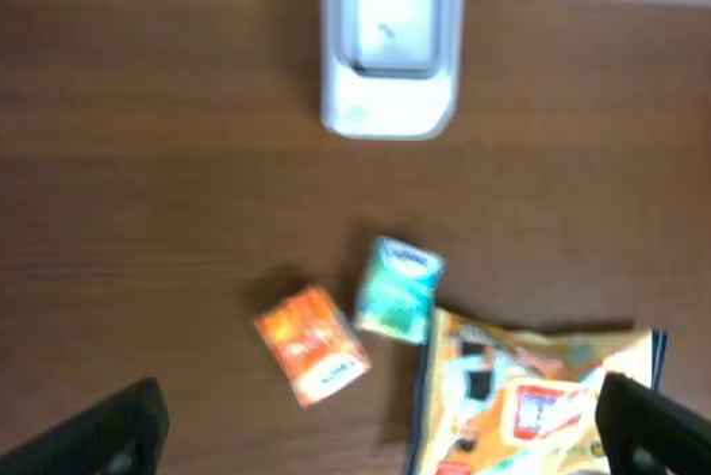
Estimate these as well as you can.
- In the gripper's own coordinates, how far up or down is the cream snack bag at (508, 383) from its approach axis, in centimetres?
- 16.3 centimetres down
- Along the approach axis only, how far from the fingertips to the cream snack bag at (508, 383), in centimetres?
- Approximately 17.6 centimetres
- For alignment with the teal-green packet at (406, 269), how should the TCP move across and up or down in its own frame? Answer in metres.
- 0.016 metres to the right; 0.091 metres down
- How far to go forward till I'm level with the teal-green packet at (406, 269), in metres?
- Approximately 0.220 metres
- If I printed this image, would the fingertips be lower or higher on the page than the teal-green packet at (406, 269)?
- Lower
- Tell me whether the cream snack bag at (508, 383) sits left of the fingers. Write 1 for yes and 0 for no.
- 0
